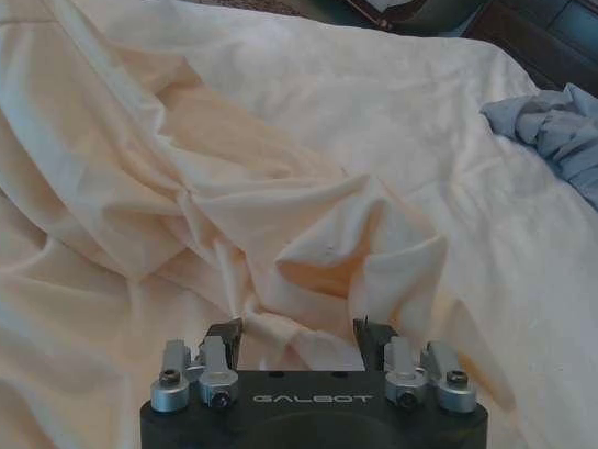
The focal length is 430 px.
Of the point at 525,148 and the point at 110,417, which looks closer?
the point at 110,417

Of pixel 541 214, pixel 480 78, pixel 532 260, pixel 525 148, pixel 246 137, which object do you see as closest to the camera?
pixel 246 137

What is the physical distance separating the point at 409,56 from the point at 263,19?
1.264ft

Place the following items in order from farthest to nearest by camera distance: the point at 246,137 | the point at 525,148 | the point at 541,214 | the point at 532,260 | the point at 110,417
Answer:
the point at 525,148 > the point at 541,214 > the point at 532,260 > the point at 246,137 > the point at 110,417

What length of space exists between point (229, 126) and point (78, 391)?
28.4 cm

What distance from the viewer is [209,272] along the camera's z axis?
10.85 inches

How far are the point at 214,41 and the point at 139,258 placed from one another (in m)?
0.41

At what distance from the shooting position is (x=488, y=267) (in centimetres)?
46.9

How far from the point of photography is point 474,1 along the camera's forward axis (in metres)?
2.90

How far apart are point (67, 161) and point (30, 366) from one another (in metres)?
0.10

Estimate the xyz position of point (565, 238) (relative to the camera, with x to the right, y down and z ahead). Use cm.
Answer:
(35.7, 2.0, 59.1)

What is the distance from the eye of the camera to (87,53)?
9.99 inches

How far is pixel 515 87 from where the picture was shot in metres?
1.17

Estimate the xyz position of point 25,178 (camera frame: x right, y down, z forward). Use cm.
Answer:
(-15.4, -2.6, 23.3)

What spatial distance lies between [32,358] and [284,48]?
530 mm

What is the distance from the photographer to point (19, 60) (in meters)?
0.23

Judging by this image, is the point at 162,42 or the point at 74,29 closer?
the point at 74,29

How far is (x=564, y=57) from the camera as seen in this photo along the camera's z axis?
244.7 centimetres

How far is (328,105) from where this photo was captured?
55.0 cm

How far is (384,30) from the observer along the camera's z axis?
109.48 inches

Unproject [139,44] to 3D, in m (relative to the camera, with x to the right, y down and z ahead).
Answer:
(-0.170, -0.192, 0.452)

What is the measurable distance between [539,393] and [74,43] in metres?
0.44

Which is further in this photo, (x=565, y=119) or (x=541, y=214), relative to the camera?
(x=565, y=119)
